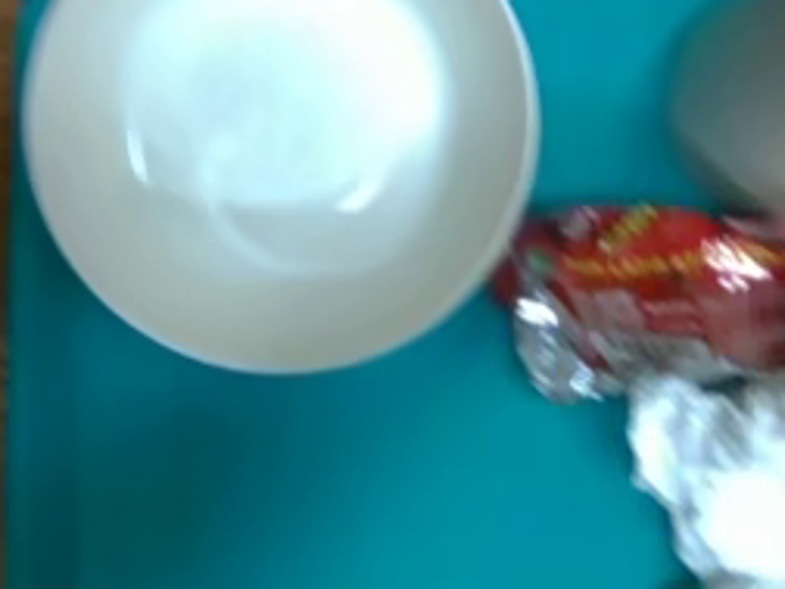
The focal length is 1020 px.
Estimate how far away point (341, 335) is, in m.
0.25
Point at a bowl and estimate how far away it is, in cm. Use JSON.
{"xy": [278, 116], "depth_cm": 27.1}
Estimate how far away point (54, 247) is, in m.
0.27
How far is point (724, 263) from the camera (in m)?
0.25
